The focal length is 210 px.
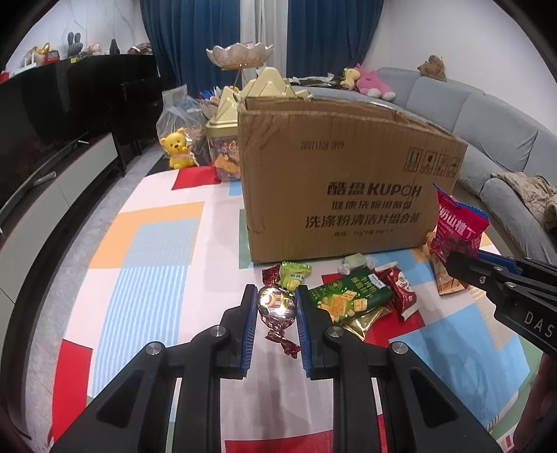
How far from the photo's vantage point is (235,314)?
89mm

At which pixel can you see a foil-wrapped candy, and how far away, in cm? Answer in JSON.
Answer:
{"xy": [277, 304], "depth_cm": 10.9}

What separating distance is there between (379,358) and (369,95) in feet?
7.838

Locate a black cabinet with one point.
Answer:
(70, 105)

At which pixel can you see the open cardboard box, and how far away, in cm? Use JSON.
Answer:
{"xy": [345, 185], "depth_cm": 16.6}

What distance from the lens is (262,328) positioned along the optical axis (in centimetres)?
17.8

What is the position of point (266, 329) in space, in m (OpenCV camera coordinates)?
(-0.009, 0.081, 0.177)

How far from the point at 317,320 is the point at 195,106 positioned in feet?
2.059

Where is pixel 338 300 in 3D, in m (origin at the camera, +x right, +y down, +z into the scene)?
(0.055, 0.057, 0.179)

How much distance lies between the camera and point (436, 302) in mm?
185

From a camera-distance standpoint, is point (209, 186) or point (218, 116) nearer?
point (218, 116)

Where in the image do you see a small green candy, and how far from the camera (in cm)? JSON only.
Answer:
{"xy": [294, 274], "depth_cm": 20.4}

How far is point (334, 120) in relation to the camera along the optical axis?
0.129 meters

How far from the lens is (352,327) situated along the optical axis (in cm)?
16.7

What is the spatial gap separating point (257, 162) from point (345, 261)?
0.141 m

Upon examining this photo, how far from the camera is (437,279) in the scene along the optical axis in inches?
7.88

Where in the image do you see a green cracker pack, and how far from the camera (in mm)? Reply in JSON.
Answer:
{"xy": [348, 296], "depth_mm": 181}

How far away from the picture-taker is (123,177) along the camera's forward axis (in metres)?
1.340

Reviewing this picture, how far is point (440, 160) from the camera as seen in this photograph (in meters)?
0.152

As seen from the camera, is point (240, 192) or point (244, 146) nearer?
point (244, 146)

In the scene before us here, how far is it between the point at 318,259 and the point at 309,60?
8.972 feet

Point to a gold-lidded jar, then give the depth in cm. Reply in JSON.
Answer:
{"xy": [225, 150], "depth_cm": 32.1}

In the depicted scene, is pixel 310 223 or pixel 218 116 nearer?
pixel 310 223
